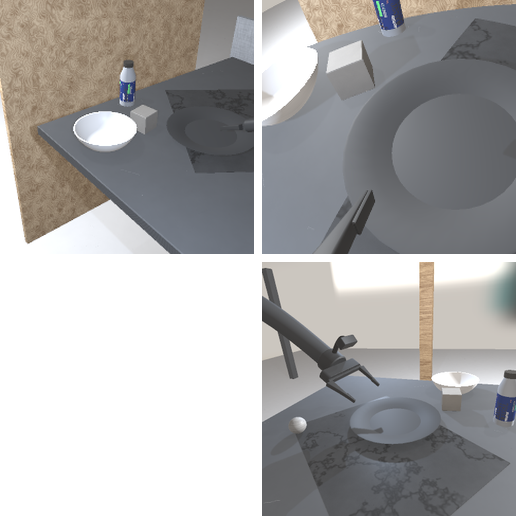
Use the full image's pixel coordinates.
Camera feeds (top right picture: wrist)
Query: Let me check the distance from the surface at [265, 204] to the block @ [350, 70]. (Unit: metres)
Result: That's roughly 0.211 metres.
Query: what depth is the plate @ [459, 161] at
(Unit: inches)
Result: Roughly 8.2 inches.
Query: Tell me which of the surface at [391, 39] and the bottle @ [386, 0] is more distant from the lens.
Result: The surface at [391, 39], by depth.
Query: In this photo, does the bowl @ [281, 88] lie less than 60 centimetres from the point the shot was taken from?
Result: yep
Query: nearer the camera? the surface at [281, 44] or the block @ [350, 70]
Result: The block @ [350, 70] is closest.
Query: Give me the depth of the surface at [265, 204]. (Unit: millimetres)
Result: Roughly 264 millimetres from the viewpoint.
